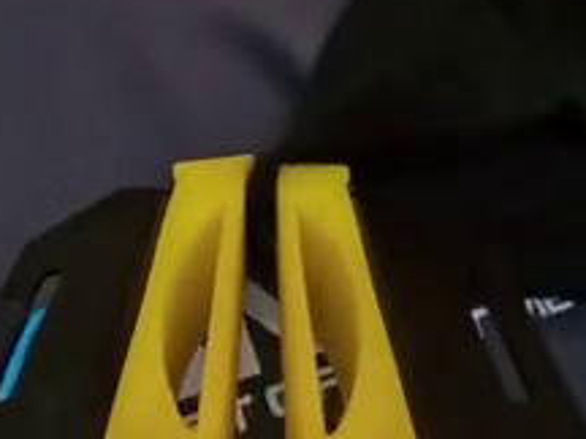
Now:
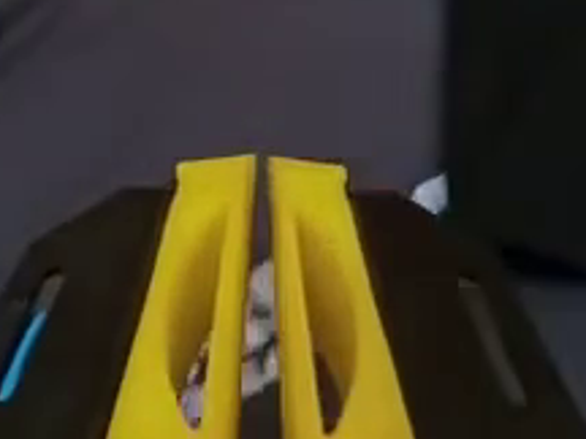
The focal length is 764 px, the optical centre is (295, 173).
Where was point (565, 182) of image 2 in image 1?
[563, 229]
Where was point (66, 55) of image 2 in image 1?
out of view
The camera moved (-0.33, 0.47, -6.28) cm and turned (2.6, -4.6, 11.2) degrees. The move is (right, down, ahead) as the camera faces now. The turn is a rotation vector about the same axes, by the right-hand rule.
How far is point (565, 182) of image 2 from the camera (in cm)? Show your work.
In image 1: (563, 229)
Lens distortion: too large to triangulate
Depth ≈ 25.2 cm
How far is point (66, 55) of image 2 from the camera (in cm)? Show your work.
In image 1: out of view, so can't triangulate
Depth ≈ 26.8 cm
